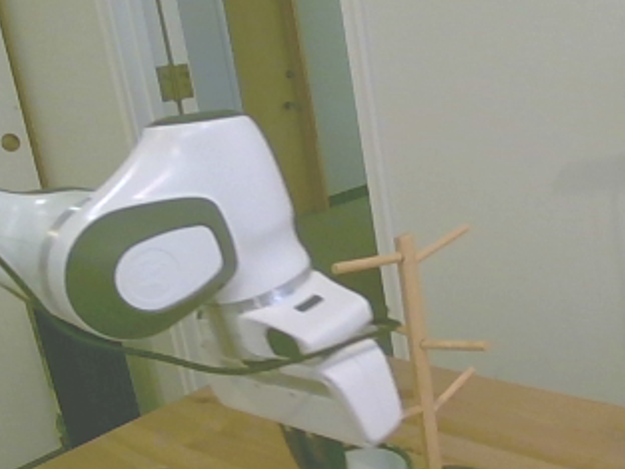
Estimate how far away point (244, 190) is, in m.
0.535
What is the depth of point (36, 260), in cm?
52.0
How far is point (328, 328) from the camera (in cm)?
54.3
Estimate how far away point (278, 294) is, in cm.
56.0
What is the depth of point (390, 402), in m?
0.565
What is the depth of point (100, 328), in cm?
48.6
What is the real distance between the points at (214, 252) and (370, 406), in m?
0.151
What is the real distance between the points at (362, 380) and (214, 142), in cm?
19.0
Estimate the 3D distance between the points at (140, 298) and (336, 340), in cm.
13.1
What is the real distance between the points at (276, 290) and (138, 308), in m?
0.104
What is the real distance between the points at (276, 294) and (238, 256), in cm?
4.6
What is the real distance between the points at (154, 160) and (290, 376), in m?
0.190
